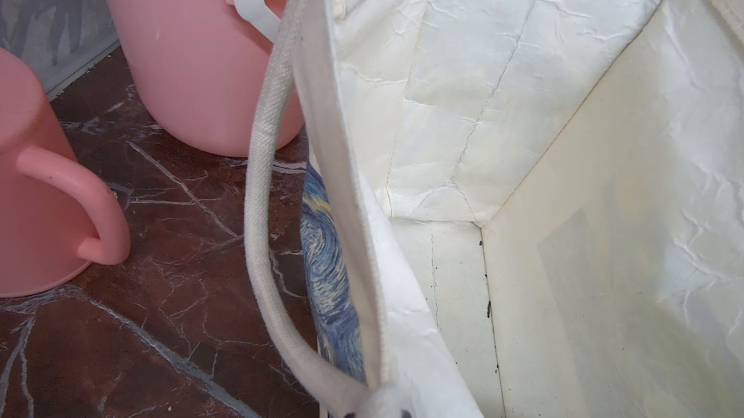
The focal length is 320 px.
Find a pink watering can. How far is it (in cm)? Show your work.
Pixel: (19, 215)
Endpoints: (24, 63), (24, 295)
Size in pixels = 295 − 63 = 232 px
True size ≈ 14.0 cm
Depth = focal length × true size ÷ size in pixels = 320 × 14.0 ÷ 232 = 19.3 cm
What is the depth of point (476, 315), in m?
0.313
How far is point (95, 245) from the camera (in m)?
0.232
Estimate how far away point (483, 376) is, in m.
0.288
